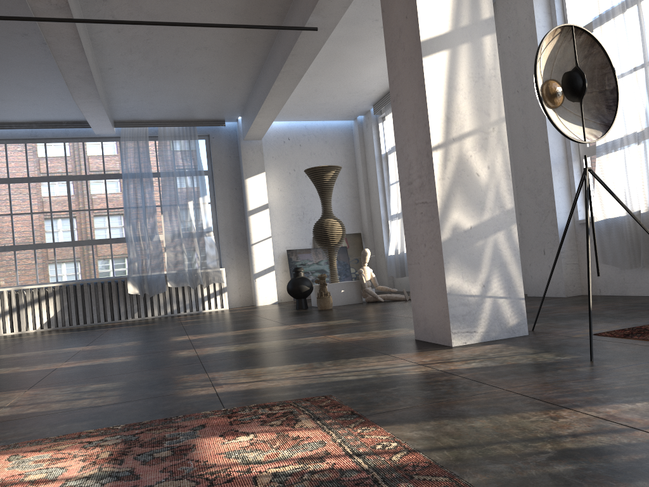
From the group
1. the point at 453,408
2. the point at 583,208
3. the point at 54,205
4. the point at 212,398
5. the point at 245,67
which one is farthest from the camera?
the point at 54,205

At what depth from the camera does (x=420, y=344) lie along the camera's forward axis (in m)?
3.92

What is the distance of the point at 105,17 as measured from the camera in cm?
693

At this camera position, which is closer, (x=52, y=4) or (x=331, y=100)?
(x=52, y=4)

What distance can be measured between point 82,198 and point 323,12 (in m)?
7.14

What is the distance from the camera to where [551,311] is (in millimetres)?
5160

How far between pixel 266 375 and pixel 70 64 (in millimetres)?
5750

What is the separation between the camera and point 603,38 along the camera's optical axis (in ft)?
19.4

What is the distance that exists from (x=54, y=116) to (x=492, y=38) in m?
9.32

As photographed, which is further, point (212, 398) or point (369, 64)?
point (369, 64)

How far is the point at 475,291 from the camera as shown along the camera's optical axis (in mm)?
3721

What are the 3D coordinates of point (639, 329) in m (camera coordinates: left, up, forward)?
(-1.84, -0.46, 3.54)

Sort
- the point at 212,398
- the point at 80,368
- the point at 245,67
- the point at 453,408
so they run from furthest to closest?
the point at 245,67 > the point at 80,368 > the point at 212,398 > the point at 453,408

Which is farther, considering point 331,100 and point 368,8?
point 331,100

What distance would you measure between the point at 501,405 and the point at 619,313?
286 centimetres

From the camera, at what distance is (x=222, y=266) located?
12.0 m

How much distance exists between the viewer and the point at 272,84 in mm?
8531

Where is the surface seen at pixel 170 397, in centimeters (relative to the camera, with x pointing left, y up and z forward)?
(92, -73, 290)

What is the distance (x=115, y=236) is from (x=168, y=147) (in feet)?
6.92

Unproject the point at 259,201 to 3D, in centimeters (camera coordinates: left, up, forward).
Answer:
(189, 115, 1191)

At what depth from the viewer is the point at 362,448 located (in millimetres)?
1753

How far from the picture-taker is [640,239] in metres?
5.58

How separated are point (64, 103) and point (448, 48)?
8.42 m
